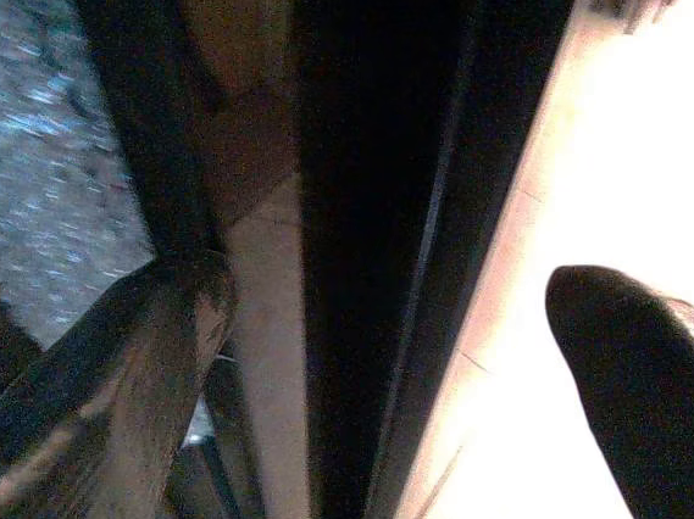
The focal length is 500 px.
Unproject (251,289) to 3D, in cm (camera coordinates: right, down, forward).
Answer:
(-2.1, 0.7, 11.2)

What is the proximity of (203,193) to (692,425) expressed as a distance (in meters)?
0.08

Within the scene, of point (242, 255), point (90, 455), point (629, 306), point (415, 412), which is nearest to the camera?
point (90, 455)

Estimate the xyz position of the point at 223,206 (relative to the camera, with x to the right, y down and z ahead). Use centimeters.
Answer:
(-2.1, -0.9, 8.7)

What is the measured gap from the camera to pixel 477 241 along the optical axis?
0.10m

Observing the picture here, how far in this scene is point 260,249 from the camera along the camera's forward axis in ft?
0.33

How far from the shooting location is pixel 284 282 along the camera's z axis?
0.11 metres

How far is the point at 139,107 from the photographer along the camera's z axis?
7.3 cm

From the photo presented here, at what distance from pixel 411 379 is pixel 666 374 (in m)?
0.08

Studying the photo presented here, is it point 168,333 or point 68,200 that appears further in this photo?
point 68,200

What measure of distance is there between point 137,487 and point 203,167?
0.151 feet

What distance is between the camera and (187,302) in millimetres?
80

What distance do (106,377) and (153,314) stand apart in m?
0.01

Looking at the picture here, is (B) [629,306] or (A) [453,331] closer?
(B) [629,306]

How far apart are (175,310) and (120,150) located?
28mm

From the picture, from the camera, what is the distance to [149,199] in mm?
90

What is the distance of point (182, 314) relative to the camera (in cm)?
7.8

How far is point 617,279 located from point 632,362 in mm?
15

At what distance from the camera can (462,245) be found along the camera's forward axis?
10.0 cm

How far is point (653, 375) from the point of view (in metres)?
0.07

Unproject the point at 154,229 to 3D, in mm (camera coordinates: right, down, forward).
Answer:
(-37, -6, 97)

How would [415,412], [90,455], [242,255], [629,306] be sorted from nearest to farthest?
1. [90,455]
2. [629,306]
3. [242,255]
4. [415,412]

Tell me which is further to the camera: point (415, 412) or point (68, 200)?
point (415, 412)
